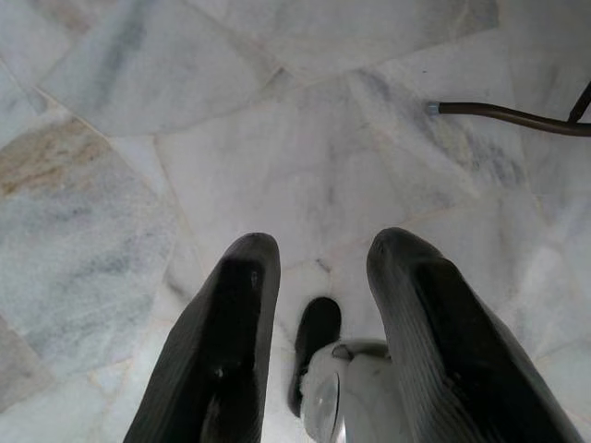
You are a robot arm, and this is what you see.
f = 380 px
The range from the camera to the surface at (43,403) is 0.631m.
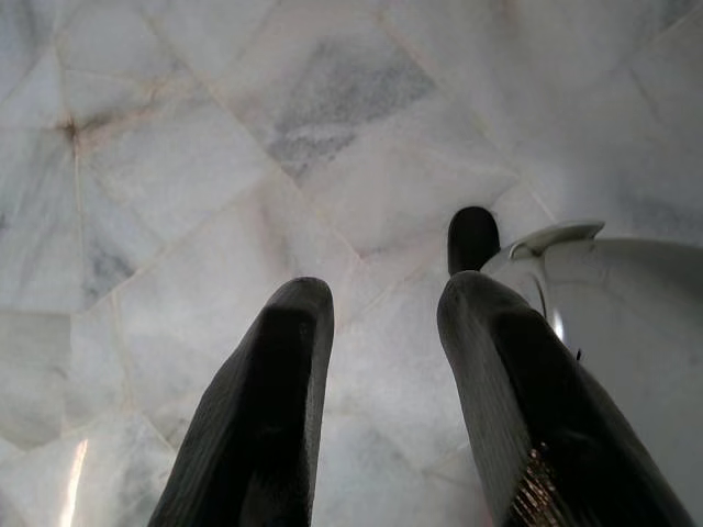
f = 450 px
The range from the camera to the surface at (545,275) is 0.247m.
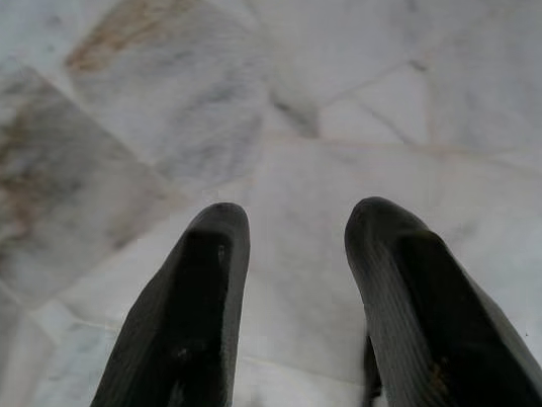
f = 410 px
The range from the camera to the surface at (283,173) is 0.752m.
